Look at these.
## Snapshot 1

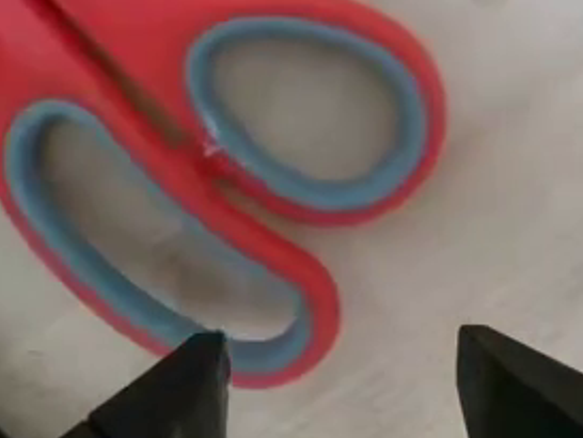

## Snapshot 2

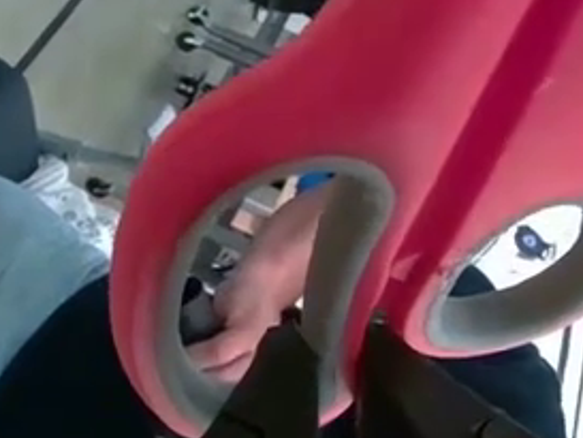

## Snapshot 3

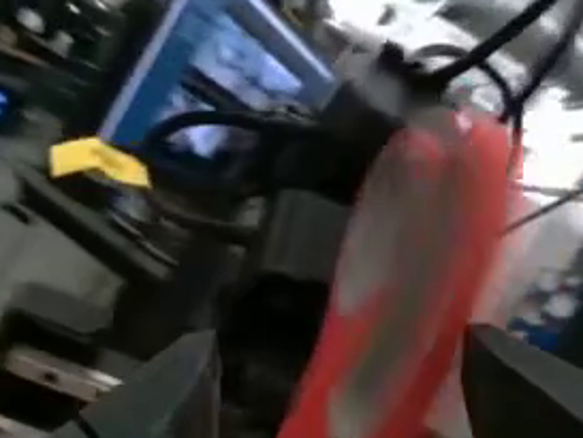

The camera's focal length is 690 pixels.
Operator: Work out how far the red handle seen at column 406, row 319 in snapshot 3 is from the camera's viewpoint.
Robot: approx. 137 mm
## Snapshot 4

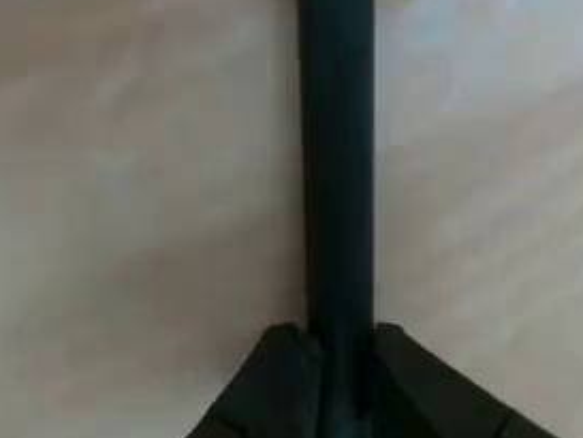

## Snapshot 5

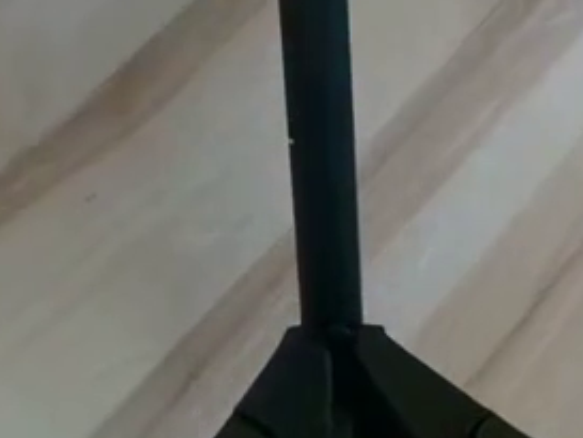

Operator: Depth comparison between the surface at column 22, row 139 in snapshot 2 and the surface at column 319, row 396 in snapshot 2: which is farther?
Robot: the surface at column 22, row 139 in snapshot 2
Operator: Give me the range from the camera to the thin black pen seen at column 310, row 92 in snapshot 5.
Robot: approx. 98 mm
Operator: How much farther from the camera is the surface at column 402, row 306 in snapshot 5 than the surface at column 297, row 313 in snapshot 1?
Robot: 28 mm
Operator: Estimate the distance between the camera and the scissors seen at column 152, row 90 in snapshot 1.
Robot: approx. 126 mm
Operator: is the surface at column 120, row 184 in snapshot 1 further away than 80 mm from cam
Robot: yes
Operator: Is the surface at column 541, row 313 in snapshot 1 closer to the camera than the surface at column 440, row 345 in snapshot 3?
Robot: no
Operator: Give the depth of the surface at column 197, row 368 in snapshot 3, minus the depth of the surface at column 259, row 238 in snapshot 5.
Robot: -55 mm
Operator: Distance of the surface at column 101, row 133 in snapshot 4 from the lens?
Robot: approx. 89 mm
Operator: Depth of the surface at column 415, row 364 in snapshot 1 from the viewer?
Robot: approx. 151 mm
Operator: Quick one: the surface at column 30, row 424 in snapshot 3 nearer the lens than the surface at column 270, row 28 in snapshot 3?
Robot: yes
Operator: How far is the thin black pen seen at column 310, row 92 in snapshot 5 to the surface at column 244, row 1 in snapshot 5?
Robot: approx. 45 mm
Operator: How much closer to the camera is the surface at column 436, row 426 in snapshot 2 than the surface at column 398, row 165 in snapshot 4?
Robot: 34 mm
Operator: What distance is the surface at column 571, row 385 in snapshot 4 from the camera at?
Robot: approx. 133 mm
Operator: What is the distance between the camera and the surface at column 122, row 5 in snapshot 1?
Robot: approx. 121 mm
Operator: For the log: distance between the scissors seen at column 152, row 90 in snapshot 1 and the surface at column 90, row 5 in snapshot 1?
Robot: approx. 18 mm
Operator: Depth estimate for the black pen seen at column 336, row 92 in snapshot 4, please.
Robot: approx. 94 mm
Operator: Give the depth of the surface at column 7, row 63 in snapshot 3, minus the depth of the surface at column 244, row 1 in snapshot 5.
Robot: 4803 mm
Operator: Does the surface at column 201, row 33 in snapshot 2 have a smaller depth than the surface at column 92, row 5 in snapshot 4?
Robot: no
